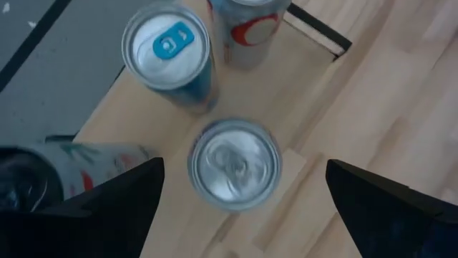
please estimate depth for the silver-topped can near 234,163 14.4 centimeters or so.
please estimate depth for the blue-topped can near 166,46 13.5 centimeters or so.
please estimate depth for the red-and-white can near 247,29 16.8 centimeters or so.
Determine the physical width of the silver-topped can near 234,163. I'd put it at 5.7 centimeters.
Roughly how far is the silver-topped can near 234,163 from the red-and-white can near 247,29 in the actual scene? About 9.8 centimeters apart.
